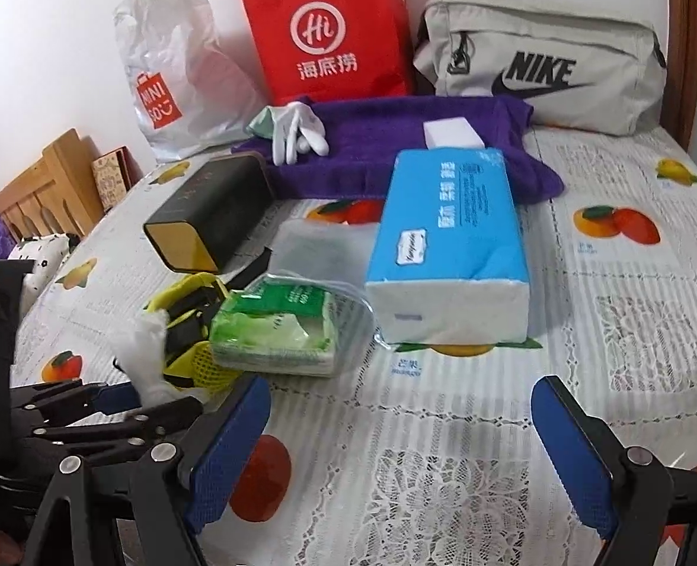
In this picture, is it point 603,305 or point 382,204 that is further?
point 382,204

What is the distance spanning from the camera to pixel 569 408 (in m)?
0.082

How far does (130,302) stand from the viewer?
32.5cm

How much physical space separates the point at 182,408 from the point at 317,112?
1.511 ft

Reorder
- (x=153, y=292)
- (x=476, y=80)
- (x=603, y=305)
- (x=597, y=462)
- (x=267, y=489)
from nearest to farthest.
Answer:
(x=597, y=462), (x=267, y=489), (x=603, y=305), (x=153, y=292), (x=476, y=80)

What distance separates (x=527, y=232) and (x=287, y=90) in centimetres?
45.5

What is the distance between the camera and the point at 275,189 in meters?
0.381

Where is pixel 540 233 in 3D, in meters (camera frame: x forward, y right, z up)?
(0.260, 0.151, 0.040)

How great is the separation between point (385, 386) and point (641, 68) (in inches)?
19.81

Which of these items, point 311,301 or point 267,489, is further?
point 311,301

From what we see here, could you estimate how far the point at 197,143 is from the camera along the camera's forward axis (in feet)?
1.826

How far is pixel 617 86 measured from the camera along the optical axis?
1.054 ft

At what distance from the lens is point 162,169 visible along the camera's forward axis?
59.6cm

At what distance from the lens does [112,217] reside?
51.2 centimetres

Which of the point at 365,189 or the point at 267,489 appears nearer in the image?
the point at 267,489

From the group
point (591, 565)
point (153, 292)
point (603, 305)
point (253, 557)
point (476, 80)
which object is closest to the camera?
point (591, 565)

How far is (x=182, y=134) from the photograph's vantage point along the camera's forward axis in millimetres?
537

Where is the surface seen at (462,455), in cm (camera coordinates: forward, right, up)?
(16.3, 5.5, -8.8)

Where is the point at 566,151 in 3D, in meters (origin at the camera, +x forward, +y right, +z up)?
(0.345, 0.245, 0.153)

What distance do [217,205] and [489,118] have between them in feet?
1.104

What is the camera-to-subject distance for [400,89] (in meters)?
0.488

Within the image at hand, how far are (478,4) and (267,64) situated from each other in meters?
0.335

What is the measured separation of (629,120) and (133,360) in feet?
1.947
